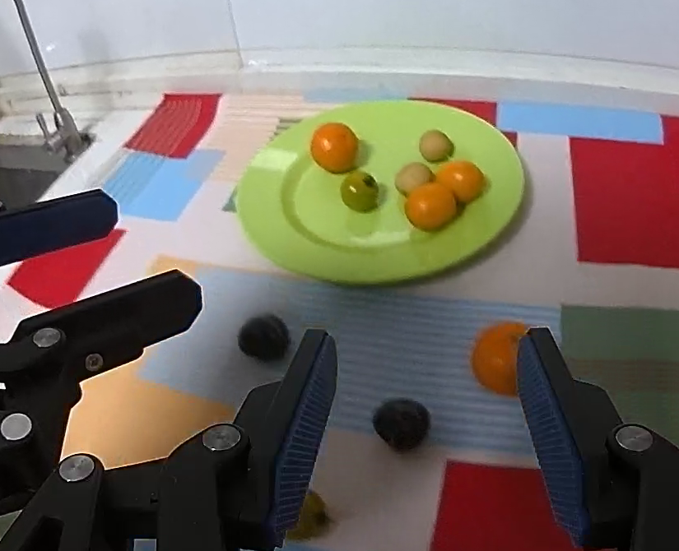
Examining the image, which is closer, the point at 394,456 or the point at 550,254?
the point at 394,456

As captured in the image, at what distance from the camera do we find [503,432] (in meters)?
0.246

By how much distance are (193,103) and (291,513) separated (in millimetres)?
520

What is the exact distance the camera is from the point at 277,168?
41.0 centimetres

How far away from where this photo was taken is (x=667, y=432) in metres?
0.221

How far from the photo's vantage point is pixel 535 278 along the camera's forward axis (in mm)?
310

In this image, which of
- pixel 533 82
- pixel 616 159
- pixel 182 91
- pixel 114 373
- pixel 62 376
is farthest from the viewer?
pixel 182 91

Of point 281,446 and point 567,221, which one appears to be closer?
point 281,446

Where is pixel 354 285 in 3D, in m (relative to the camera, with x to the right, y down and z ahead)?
(0.010, 0.007, 0.332)

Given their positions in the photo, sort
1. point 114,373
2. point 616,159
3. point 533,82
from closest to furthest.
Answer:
point 114,373, point 616,159, point 533,82

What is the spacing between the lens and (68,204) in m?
0.162

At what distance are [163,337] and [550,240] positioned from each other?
11.00 inches

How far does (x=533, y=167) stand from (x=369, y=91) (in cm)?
18.0

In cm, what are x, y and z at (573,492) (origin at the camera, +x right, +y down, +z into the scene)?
(3.5, 3.6, 6.9)

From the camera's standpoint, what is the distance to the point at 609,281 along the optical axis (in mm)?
295

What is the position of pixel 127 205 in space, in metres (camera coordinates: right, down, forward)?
(-0.198, -0.058, 0.437)

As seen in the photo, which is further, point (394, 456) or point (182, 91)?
point (182, 91)

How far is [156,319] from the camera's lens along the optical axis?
12.8cm

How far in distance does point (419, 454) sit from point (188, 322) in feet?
0.518

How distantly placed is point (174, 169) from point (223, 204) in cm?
9.1

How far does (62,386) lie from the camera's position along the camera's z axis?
0.101 m

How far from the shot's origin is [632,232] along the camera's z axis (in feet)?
1.044

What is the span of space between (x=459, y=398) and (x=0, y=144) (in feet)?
2.409
